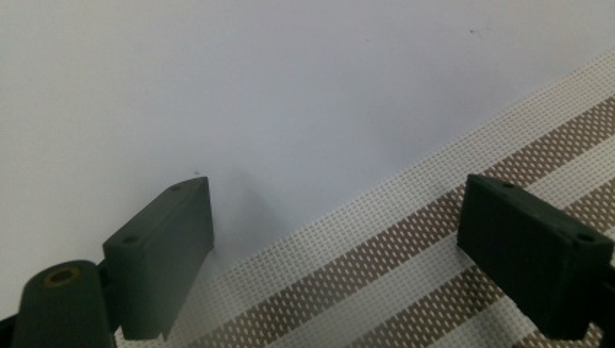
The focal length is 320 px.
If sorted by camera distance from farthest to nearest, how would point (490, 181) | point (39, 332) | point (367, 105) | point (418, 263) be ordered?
point (367, 105) → point (418, 263) → point (490, 181) → point (39, 332)

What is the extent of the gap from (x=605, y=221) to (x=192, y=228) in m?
0.127

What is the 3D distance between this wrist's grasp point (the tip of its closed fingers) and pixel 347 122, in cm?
2.7

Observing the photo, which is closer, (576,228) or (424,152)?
(576,228)

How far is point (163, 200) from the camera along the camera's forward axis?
78mm

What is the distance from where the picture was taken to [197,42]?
0.444 feet

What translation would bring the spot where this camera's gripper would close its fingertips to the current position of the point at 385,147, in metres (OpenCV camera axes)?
(0.019, -0.016, 0.002)

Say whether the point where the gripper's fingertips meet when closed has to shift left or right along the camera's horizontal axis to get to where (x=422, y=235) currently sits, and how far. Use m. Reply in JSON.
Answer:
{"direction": "right", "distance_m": 0.029}

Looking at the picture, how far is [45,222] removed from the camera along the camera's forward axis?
112 mm

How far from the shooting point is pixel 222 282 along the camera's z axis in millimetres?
102

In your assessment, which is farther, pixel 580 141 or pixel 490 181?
pixel 580 141

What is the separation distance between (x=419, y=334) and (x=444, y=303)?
0.47 inches

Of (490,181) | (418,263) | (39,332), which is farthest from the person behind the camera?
(418,263)

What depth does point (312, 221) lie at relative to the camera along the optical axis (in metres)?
0.107

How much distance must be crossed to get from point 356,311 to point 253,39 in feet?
0.370

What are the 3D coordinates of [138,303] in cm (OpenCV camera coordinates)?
(-3.4, 2.6, 6.3)

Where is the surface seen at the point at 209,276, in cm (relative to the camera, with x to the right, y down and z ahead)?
(-3.2, 3.3, 10.2)

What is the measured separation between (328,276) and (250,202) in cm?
3.6

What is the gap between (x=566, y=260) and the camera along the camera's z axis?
0.191 feet

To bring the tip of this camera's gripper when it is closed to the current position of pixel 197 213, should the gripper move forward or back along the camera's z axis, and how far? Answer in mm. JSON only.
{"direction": "back", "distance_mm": 29}

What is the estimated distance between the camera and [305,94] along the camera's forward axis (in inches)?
4.87

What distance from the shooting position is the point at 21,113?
12.8 cm

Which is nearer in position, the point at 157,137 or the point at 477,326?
the point at 477,326

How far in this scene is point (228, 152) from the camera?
117 millimetres

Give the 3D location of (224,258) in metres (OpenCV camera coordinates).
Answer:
(-0.027, 0.028, 0.105)

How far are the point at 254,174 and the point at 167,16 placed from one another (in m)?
0.088
